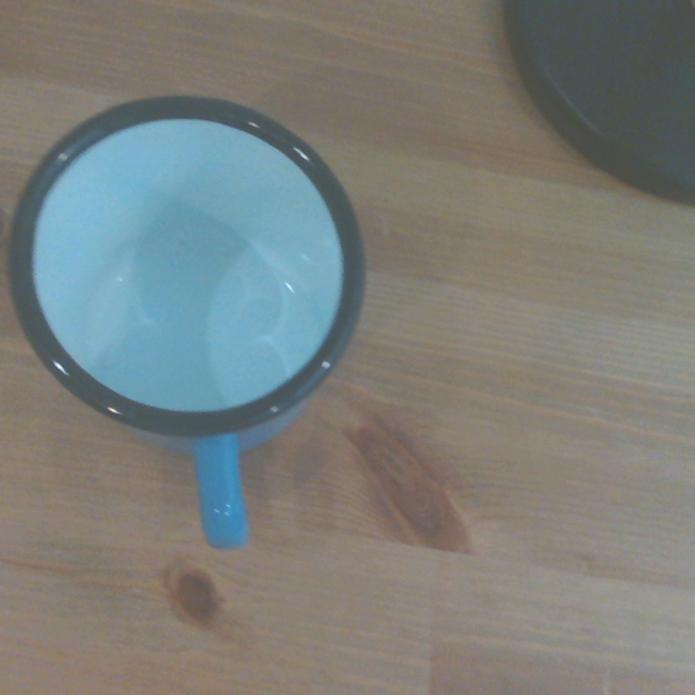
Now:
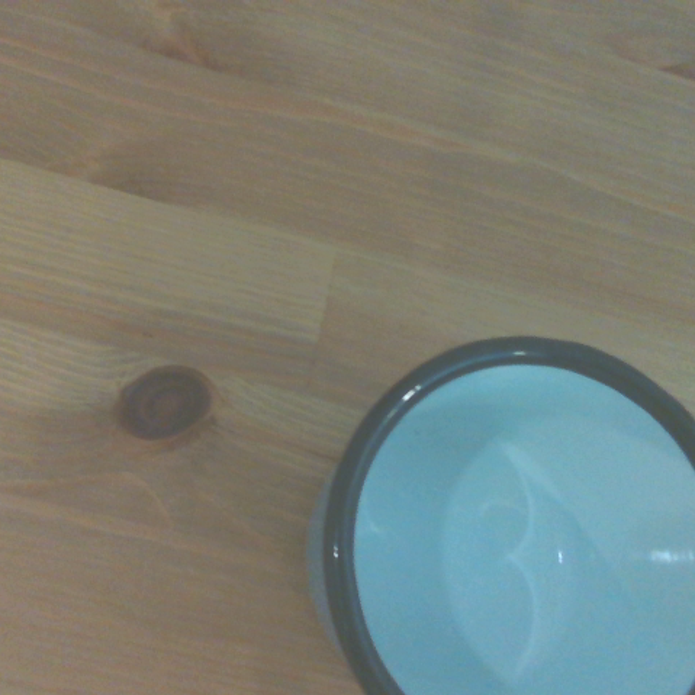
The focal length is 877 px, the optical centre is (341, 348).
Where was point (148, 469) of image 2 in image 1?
out of view
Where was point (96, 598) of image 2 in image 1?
out of view
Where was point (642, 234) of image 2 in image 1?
[383, 71]
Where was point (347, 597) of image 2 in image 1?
[28, 298]
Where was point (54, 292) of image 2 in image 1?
out of view
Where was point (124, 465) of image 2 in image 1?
out of view
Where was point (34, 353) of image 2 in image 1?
out of view
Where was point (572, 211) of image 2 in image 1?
[321, 55]
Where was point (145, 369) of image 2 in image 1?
out of view
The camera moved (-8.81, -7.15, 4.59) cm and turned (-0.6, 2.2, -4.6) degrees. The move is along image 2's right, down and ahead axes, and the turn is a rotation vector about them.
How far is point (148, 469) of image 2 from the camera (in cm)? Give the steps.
Same point in image 1: out of view, so can't triangulate
Estimated depth ≈ 25.3 cm
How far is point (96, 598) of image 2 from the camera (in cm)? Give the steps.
Same point in image 1: out of view, so can't triangulate
Estimated depth ≈ 24.4 cm
